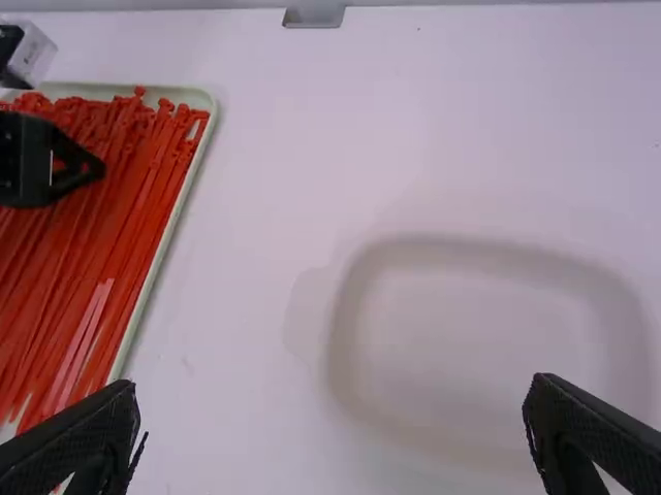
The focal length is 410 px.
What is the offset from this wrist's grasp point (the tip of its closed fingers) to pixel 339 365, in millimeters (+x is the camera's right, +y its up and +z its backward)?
(4, -40, -172)

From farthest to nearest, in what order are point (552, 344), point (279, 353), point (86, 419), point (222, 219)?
point (222, 219) → point (279, 353) → point (552, 344) → point (86, 419)

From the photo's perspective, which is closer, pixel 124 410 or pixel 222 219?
pixel 124 410

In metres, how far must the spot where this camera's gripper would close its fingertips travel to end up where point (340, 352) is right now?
0.179

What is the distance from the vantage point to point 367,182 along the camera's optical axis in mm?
337

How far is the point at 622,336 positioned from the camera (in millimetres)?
242

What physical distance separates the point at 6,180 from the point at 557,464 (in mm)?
350

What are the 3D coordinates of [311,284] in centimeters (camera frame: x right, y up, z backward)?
(-1.3, -2.1, -26.7)

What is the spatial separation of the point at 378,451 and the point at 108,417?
215 millimetres

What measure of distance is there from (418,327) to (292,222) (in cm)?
13.2

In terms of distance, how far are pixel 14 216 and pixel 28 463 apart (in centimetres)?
40.2

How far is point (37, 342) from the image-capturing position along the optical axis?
32.3 centimetres

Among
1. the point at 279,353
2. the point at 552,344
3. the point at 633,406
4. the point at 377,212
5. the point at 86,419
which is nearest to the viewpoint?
the point at 86,419

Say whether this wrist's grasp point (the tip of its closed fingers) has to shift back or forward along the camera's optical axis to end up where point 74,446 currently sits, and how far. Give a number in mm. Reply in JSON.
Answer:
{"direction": "back", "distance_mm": 23}

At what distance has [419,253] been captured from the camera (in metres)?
0.285

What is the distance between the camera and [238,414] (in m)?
0.284

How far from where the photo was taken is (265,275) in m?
0.320

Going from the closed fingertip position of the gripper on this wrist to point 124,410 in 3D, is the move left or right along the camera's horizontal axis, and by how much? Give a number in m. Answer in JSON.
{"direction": "left", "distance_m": 0.047}

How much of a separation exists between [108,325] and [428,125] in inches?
12.22

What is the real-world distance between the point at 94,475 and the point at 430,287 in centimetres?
24.2

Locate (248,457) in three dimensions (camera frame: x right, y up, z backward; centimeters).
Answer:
(-5.6, -13.9, -27.2)

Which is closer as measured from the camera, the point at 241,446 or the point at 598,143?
the point at 241,446

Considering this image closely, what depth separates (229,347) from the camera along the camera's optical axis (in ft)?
0.995

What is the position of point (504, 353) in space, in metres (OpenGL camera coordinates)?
(0.114, -0.067, -0.267)

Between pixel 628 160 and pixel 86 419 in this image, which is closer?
pixel 86 419

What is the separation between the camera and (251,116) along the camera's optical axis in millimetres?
387

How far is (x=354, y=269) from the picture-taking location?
27.6 centimetres
